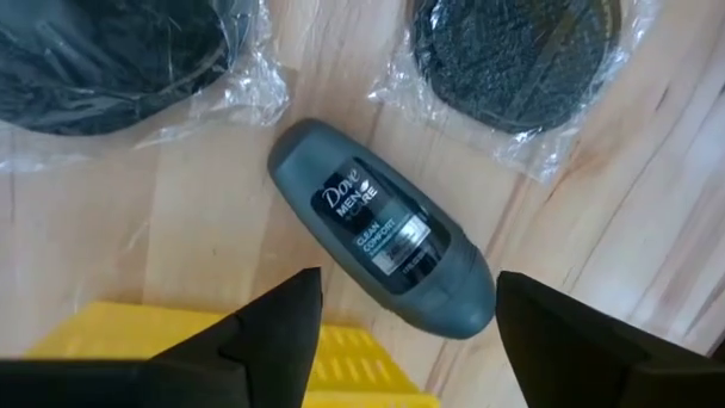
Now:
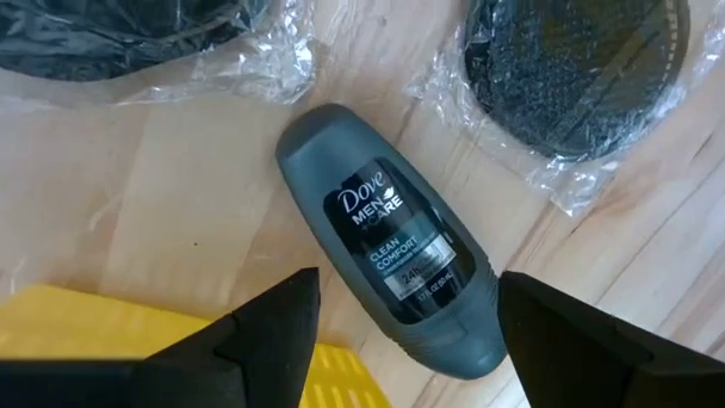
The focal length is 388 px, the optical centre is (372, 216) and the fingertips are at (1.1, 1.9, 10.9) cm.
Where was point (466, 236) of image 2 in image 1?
[439, 213]
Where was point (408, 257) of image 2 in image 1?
[389, 237]
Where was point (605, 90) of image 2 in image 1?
[548, 66]
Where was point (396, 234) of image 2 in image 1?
[375, 219]
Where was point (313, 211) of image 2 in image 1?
[304, 211]
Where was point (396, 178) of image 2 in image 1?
[371, 171]
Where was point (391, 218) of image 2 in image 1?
[370, 207]
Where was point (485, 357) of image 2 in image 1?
[474, 316]
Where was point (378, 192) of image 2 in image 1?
[356, 187]
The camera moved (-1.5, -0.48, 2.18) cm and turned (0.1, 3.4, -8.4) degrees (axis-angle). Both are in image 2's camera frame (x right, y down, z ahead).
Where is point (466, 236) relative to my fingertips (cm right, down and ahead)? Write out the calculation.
In image 1: (439, 213)
Lens distortion: small
Corrected for the turn = (439, 213) rotated by (-0.1, -3.4, 8.4) degrees = (415, 222)
Parallax in x = 415 − 466 = -51 px
Pixels from centre = 415 − 372 = 43 px
Depth = (focal length × move right − pixels from centre × move ahead) ÷ parallax = (388 × (-1.5) − 43 × 2.18) ÷ (-51) = (-582 − 93.74) ÷ (-51) = -675.74 ÷ (-51) = 13.2 cm
Right of the camera = (x − centre x) × depth ÷ focal length = (466 − 372) × 13.2 ÷ 388 = 3.2 cm
Down from the camera = (y − centre y) × depth ÷ focal length = (236 − 216) × 13.2 ÷ 388 = 0.7 cm
Offset = (right, down, depth) − fingertips = (3.2, 0.7, 13.2) − (1.1, 1.9, 10.9) = (2.1, -1.2, 2.3) cm
Would closing now pinch that exact spot? no
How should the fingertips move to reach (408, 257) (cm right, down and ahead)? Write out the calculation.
In image 1: (389, 237)
Lens distortion: small
Corrected for the turn = (389, 237) rotated by (-0.1, -3.4, 8.4) degrees = (363, 238)
Parallax in x = 363 − 408 = -45 px
Pixels from centre = 363 − 372 = -9 px
Depth = (focal length × move right − pixels from centre × move ahead) ÷ parallax = (388 × (-1.5) − (-9) × 2.18) ÷ (-45) = (-582 − (-19.62)) ÷ (-45) = -562.38 ÷ (-45) = 12.5 cm
Right of the camera = (x − centre x) × depth ÷ focal length = (408 − 372) × 12.5 ÷ 388 = 1.2 cm
Down from the camera = (y − centre y) × depth ÷ focal length = (257 − 216) × 12.5 ÷ 388 = 1.3 cm
Offset = (right, down, depth) − fingertips = (1.2, 1.3, 12.5) − (1.1, 1.9, 10.9) = (0.1, -0.6, 1.6) cm
Would closing now pinch that exact spot? no
